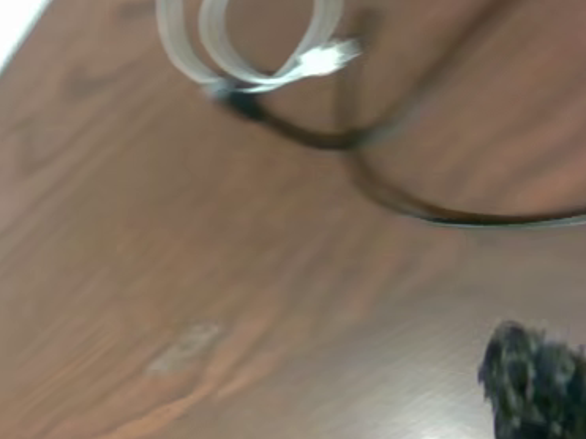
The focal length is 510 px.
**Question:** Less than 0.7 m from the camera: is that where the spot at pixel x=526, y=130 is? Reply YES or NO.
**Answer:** YES

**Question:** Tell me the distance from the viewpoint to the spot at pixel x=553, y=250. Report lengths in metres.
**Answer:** Its depth is about 0.284 m.

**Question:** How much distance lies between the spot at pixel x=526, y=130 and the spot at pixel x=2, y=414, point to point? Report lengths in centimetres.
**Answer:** Just about 52.4 cm.

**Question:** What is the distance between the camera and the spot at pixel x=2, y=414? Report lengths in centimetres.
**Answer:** Estimated at 49.0 cm.

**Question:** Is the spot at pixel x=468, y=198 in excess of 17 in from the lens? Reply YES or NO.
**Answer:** NO

